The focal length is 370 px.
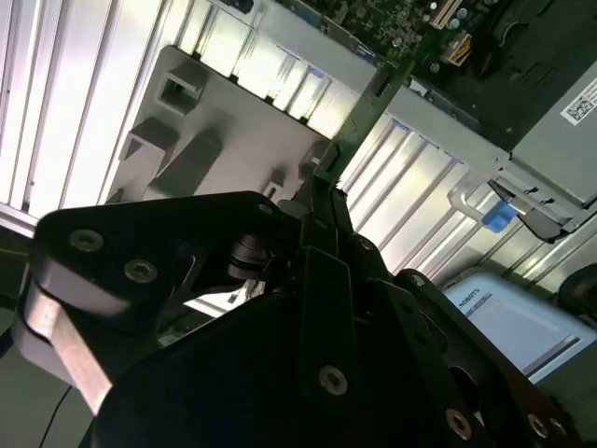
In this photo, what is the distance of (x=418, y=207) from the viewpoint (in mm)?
422

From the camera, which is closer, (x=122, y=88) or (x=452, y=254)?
(x=122, y=88)

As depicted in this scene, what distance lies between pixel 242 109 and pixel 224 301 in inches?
10.58

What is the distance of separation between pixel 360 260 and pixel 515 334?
1.560 feet

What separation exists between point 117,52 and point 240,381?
1.240ft

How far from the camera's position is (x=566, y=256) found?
1.485 ft

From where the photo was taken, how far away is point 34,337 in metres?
0.078

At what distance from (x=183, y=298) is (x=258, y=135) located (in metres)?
0.303

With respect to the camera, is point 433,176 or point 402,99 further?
point 433,176

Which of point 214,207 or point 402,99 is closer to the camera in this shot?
point 214,207

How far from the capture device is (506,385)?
0.088 meters

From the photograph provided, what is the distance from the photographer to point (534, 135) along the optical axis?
208mm

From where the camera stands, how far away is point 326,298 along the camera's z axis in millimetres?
83

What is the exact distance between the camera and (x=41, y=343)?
0.078 m

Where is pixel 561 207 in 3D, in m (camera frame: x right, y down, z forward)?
(0.163, -0.009, 0.226)

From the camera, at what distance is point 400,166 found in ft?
1.304

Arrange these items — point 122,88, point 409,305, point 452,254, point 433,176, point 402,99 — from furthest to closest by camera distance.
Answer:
point 452,254, point 433,176, point 122,88, point 402,99, point 409,305

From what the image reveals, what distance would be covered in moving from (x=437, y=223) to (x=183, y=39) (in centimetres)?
33.3

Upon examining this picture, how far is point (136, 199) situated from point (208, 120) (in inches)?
5.23

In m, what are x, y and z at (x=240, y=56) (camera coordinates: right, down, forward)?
(-0.054, -0.156, 0.346)

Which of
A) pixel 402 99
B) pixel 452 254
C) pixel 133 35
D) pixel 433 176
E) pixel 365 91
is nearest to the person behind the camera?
pixel 365 91

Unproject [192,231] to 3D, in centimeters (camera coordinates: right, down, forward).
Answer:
(-2.5, 0.2, 8.9)

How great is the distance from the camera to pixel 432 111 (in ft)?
0.651
